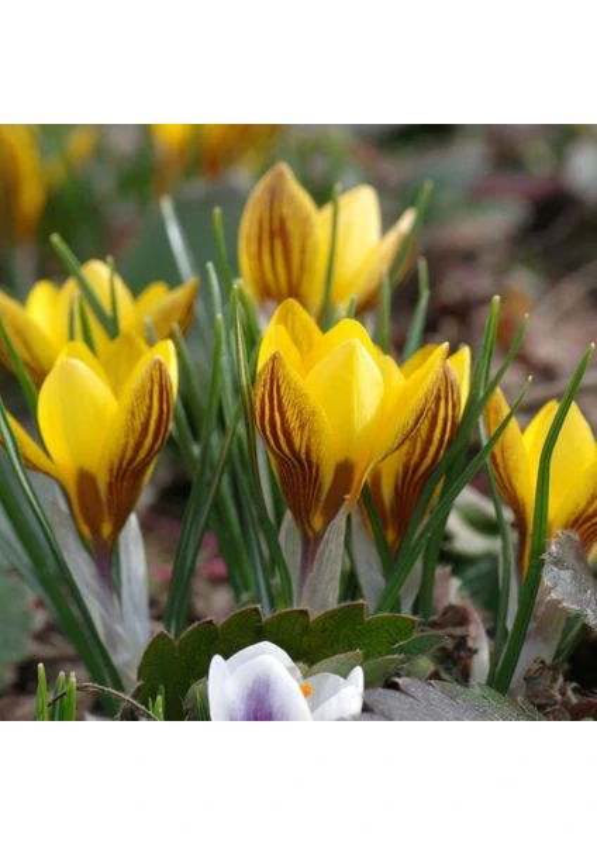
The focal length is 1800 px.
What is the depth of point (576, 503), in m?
0.297
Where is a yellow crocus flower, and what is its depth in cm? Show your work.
Location: (331, 410)
Opposite edges: (314, 545), (342, 320)
Apparent size = √((342 − 314)² + (545 − 320)²) = 227 px
True size ≈ 3.6 cm
Depth = focal length × true size / apparent size = 1800 × 3.6 / 227 = 28.5 cm
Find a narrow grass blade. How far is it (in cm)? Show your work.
Location: (255, 468)
Opposite edges: (235, 293), (286, 603)
Apparent size = √((286 − 235)² + (603 − 293)²) = 314 px
True size ≈ 5.4 cm
Depth = focal length × true size / apparent size = 1800 × 5.4 / 314 = 31.0 cm
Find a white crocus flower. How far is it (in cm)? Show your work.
Location: (279, 689)
Opposite edges: (207, 682), (362, 697)
Apparent size = √((362 − 207)² + (697 − 682)²) = 156 px
True size ≈ 2.4 cm
Depth = focal length × true size / apparent size = 1800 × 2.4 / 156 = 27.7 cm
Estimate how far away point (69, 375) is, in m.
0.295
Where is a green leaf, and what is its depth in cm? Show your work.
Location: (255, 630)
Opposite edges: (140, 669), (413, 618)
Apparent size = √((413 − 140)² + (669 − 618)²) = 278 px
True size ≈ 4.6 cm
Depth = focal length × true size / apparent size = 1800 × 4.6 / 278 = 29.8 cm
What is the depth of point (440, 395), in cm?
28.7
